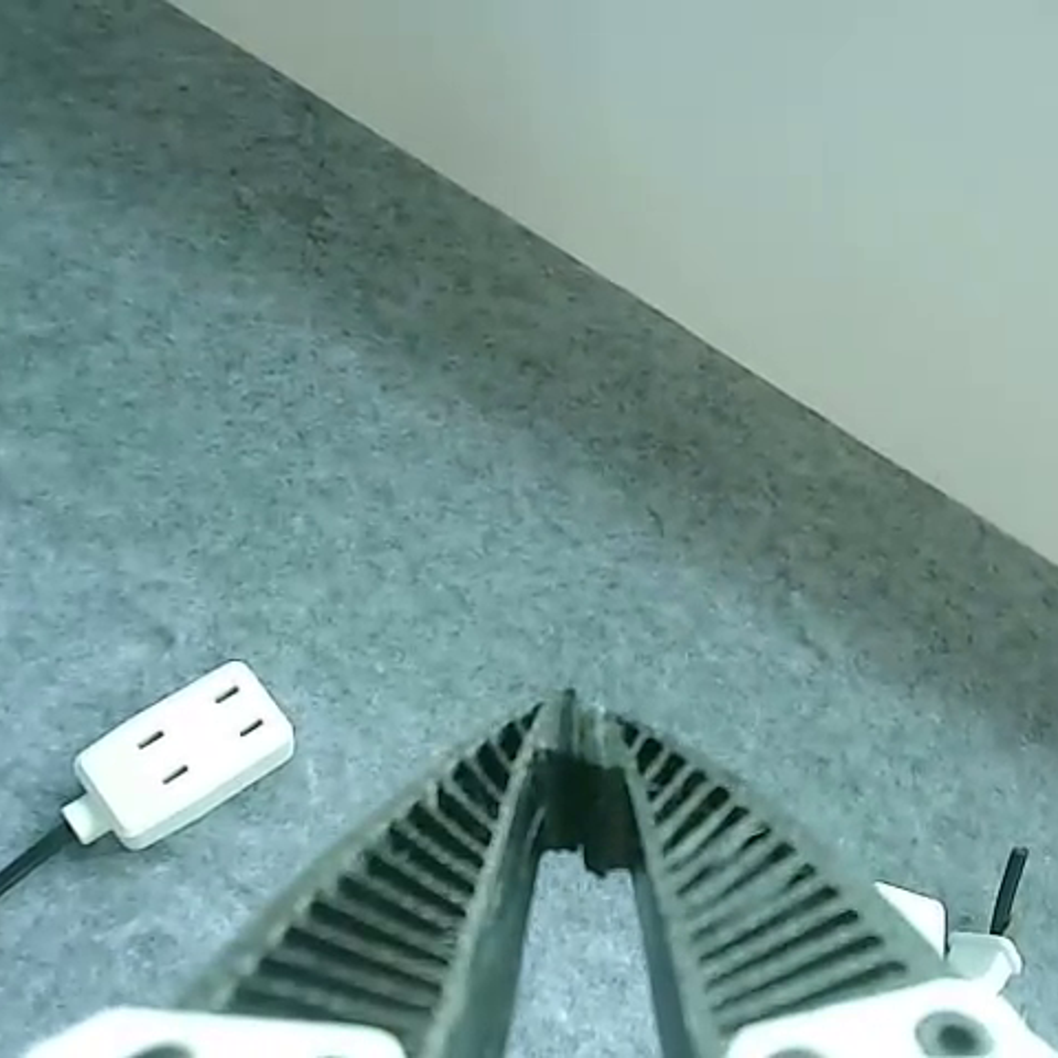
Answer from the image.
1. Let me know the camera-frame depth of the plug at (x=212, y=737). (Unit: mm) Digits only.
270
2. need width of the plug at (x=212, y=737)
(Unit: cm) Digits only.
3.1
